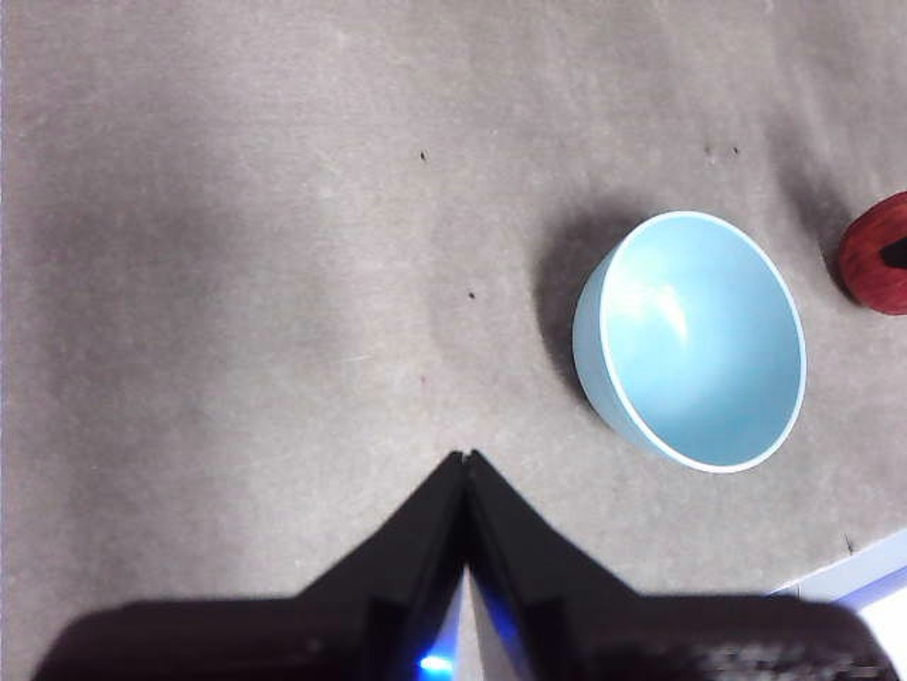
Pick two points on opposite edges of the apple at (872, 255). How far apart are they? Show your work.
Real size ≈ 6.2 cm
Edge pixels: (872, 207), (872, 307)
Size in the image = 307 − 207 = 100 px
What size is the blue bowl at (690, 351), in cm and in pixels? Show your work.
Real size ≈ 11.7 cm
Edge pixels: (583, 292), (803, 383)
Size in the image = √((803 − 583)² + (383 − 292)²) = 238 px
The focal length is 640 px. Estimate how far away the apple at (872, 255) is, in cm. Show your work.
Distance from the camera = focal length × real size ÷ size in the image = 640 × 6.2 ÷ 100 = 39.7 cm
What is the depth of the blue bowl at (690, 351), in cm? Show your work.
Distance from the camera = focal length × real size ÷ size in the image = 640 × 11.7 ÷ 238 = 31.5 cm
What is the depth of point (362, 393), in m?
0.281
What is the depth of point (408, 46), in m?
0.327
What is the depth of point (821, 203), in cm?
43.4
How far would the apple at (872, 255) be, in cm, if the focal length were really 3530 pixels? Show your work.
Distance from the camera = focal length × real size ÷ size in the image = 3530 × 6.2 ÷ 100 = 218.9 cm
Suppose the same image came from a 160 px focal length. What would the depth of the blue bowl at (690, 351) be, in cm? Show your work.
Distance from the camera = focal length × real size ÷ size in the image = 160 × 11.7 ÷ 238 = 7.9 cm
